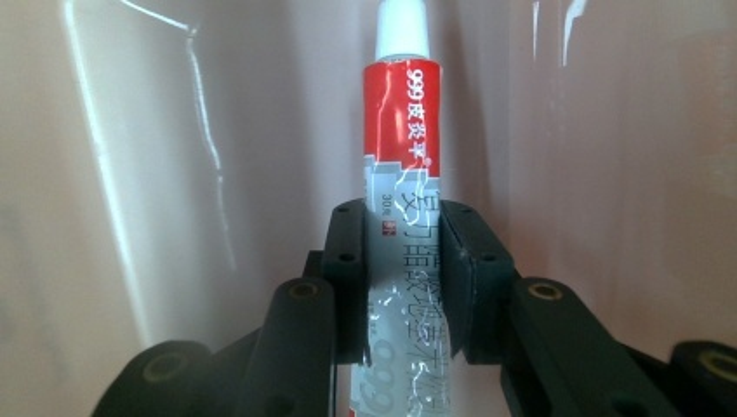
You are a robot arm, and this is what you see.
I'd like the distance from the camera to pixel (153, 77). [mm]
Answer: 127mm
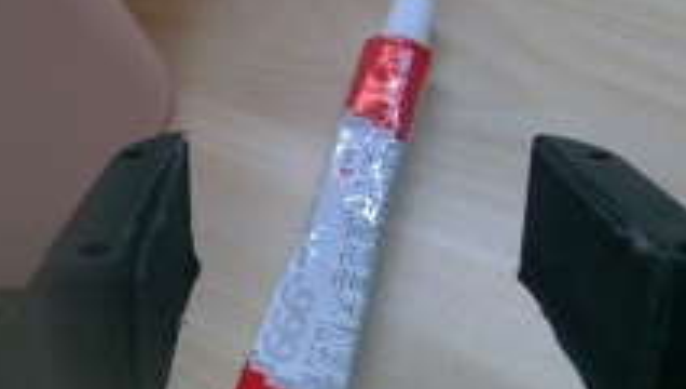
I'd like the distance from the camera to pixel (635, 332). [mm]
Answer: 79mm
